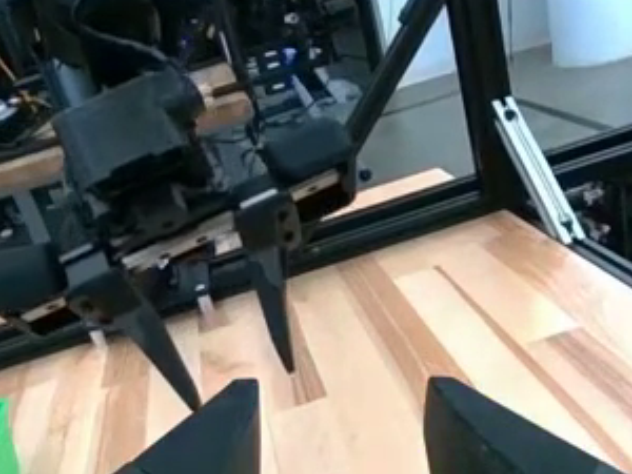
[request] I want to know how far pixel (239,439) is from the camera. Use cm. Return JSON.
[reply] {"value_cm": 7.9}
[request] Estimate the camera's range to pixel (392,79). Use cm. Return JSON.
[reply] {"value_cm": 63.2}
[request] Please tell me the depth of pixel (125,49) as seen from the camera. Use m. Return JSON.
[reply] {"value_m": 0.309}
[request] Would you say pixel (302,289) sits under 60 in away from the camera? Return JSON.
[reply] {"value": true}
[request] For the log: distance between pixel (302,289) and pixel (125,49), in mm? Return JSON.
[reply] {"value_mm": 373}
